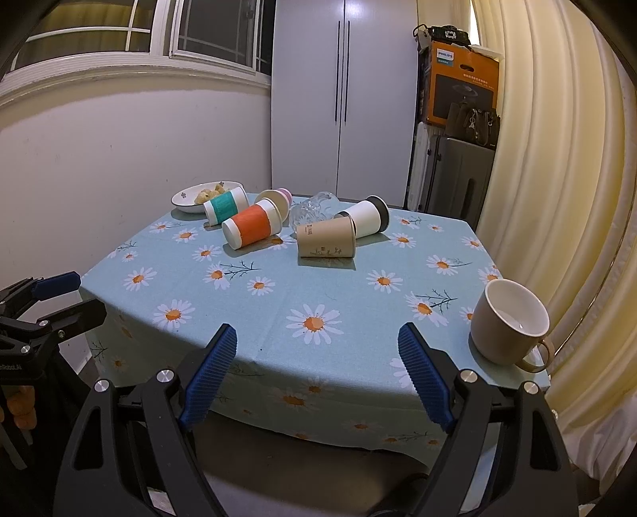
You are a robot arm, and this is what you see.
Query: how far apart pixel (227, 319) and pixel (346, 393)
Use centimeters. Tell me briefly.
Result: The straight-line distance between pixel (227, 319) and pixel (346, 393) is 16.4 cm.
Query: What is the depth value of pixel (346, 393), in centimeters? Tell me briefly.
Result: The distance from the camera to pixel (346, 393) is 22.0 cm.
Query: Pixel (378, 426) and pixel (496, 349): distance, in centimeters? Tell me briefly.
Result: A string stretched from pixel (378, 426) to pixel (496, 349) would measure 17.4 cm.
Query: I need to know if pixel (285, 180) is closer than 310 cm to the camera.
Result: Yes
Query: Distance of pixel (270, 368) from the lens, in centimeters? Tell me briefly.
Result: Pixel (270, 368) sits 23.1 cm from the camera.
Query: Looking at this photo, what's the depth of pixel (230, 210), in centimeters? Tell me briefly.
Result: The estimated depth of pixel (230, 210) from the camera is 48.3 cm.
